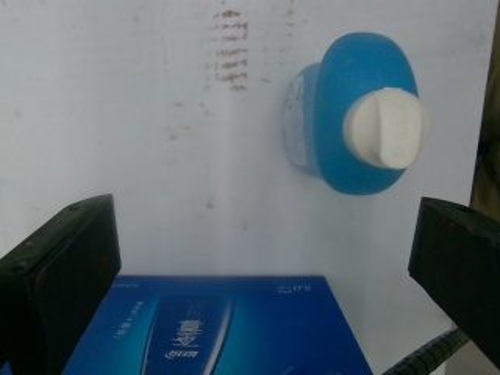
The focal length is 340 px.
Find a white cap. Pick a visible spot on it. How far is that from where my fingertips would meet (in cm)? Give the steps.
Where the fingertips would meet: pixel (258, 210), depth ≈ 11.4 cm
White cap: pixel (386, 121), depth ≈ 13.3 cm
Ahead = object depth - fingertip depth = 13.3 - 11.4 = 1.9 cm
Right of the fingertips ≈ 5.2 cm
Down from the fingertips ≈ -3.4 cm
Distance = √(ahead² + right² + down²) = √(1.9² + 5.2² + (-3.4)²) = 6.5 cm
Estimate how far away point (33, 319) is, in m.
0.060
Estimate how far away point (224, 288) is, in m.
0.326
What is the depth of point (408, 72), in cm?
16.2
